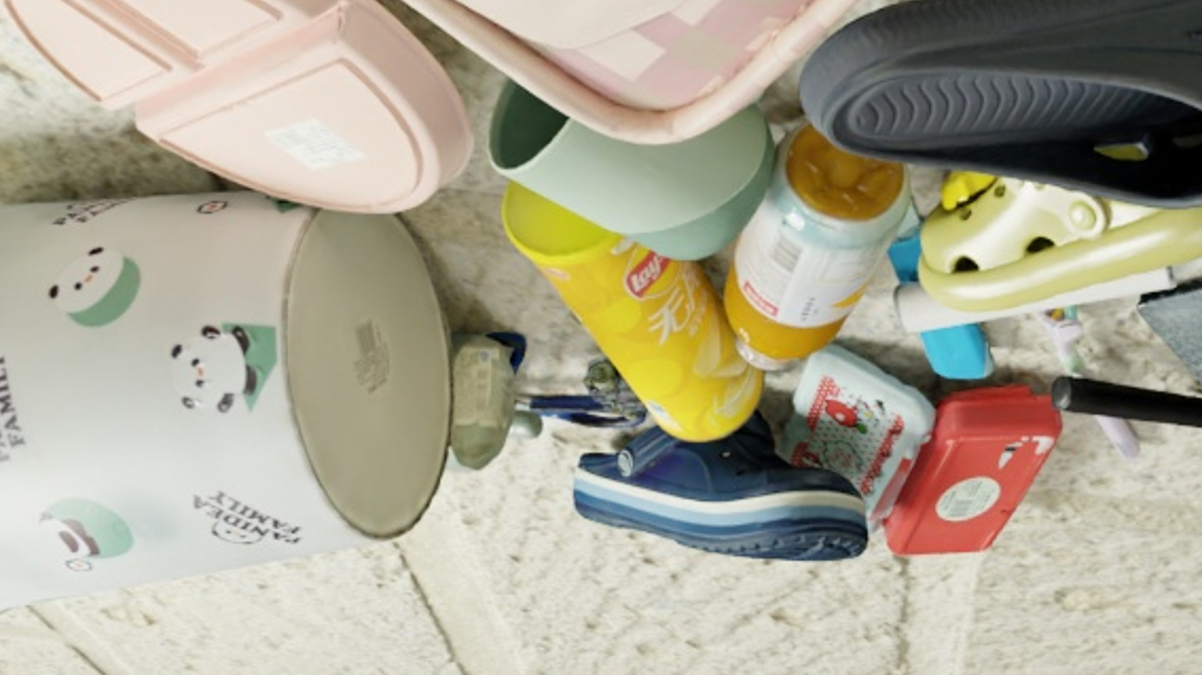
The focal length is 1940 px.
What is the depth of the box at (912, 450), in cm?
117.5
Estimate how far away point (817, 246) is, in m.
0.919
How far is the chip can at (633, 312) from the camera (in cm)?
100.8
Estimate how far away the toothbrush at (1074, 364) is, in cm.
109.2
